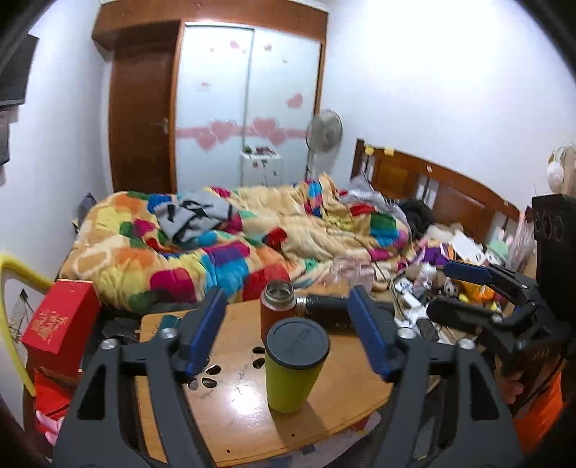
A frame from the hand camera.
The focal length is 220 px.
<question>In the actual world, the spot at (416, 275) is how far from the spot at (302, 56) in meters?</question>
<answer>2.329 metres</answer>
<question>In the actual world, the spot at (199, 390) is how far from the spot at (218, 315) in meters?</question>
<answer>0.279 metres</answer>
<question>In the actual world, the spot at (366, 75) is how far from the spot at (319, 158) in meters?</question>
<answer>1.088 metres</answer>
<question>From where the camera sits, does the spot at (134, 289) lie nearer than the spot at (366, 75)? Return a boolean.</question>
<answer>true</answer>
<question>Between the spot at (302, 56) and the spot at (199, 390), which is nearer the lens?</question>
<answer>the spot at (199, 390)</answer>
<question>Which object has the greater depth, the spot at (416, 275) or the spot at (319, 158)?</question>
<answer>the spot at (319, 158)</answer>
